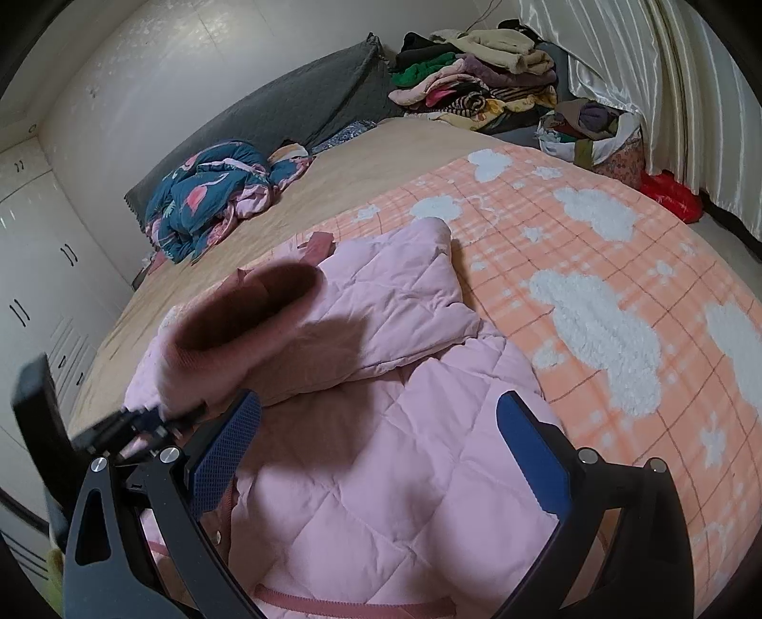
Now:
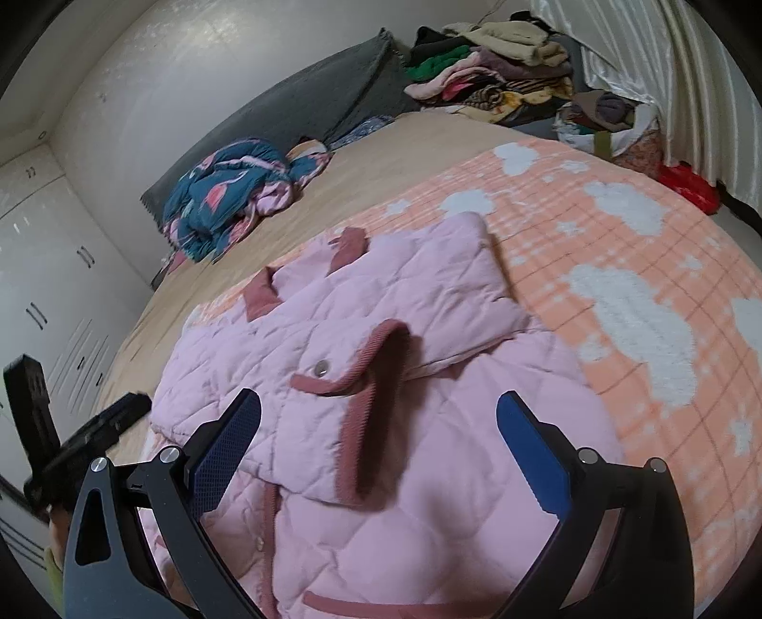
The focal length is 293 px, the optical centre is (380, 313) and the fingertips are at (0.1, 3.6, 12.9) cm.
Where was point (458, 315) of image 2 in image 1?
[409, 319]
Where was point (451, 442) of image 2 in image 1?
[395, 445]
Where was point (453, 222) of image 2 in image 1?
[414, 227]
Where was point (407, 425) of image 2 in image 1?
[353, 426]
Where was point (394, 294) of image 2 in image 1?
[349, 297]
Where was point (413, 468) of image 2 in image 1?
[357, 469]
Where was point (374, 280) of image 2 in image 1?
[332, 283]
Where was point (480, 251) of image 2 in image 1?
[436, 256]
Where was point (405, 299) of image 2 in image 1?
[358, 302]
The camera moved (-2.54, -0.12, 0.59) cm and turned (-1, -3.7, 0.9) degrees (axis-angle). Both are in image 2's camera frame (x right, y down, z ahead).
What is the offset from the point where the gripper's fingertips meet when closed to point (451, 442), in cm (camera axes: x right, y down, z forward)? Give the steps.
Match in image 1: (395, 445)
Lens distortion: too large to triangulate
Estimated depth ≈ 18.3 cm
Right of the camera ≈ 4.9 cm
Down from the camera ≈ 8.9 cm
From the fingertips = (right, down, depth) − fingertips = (4.9, 8.9, 18.3) − (0.1, 3.6, 12.9) = (4.8, 5.3, 5.4) cm
Between the fingers? no
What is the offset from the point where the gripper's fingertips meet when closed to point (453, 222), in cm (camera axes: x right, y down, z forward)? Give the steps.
Match in image 1: (414, 227)
Lens distortion: too large to triangulate
Estimated depth ≈ 33.1 cm
Right of the camera ≈ 8.7 cm
Down from the camera ≈ -10.8 cm
From the fingertips = (right, down, depth) − fingertips = (8.7, -10.8, 33.1) − (0.1, 3.6, 12.9) = (8.6, -14.4, 20.2) cm
Between the fingers? no
